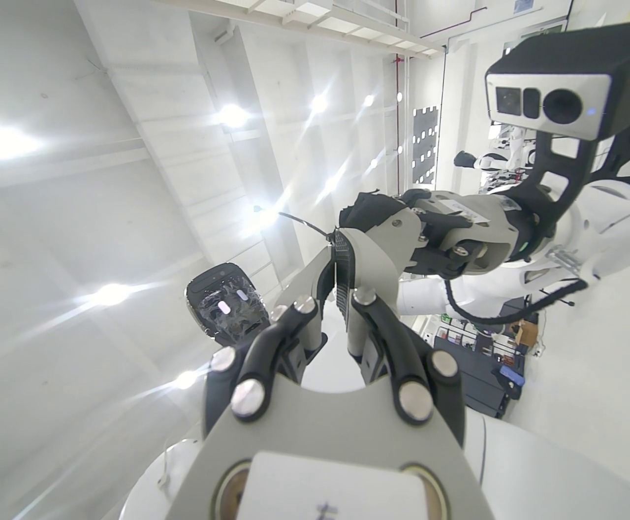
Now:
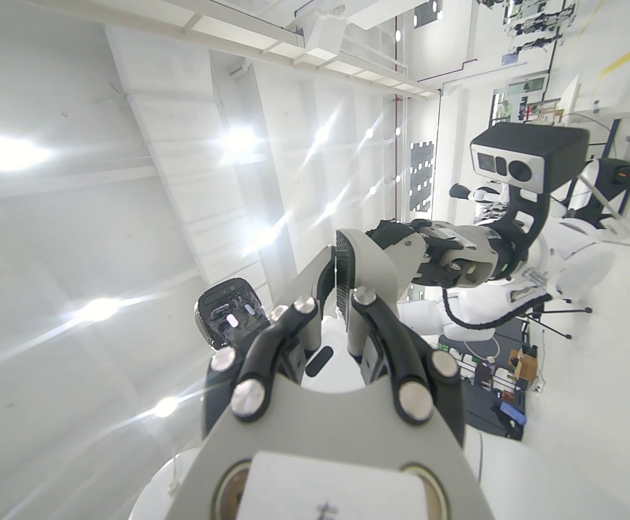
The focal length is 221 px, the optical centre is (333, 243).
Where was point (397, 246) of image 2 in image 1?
[383, 227]
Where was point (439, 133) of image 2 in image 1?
[444, 96]
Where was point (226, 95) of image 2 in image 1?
[212, 64]
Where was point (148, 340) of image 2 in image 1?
[162, 320]
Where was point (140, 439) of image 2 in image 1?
[165, 409]
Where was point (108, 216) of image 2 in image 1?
[106, 203]
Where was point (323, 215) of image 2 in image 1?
[323, 192]
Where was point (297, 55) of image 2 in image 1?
[286, 12]
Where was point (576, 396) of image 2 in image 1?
[576, 361]
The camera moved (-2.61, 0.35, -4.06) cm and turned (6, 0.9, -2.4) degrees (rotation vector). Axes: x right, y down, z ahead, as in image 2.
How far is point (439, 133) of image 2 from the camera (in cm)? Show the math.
Same point in image 1: (444, 96)
Lens distortion: small
With the camera's turn undone = (444, 96) rotated by (-6, -0.9, 2.4) degrees = (438, 133)
Disparity in x = 438 - 439 = -1 px, too small to triangulate
Depth by eye ≈ 700.5 cm
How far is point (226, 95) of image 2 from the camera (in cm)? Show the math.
Same point in image 1: (212, 64)
Lens distortion: small
With the camera's turn undone = (212, 64) rotated by (-6, -0.9, 2.4) degrees = (223, 94)
Disparity in x = 223 - 226 = -3 px, too small to triangulate
Depth by eye ≈ 448.3 cm
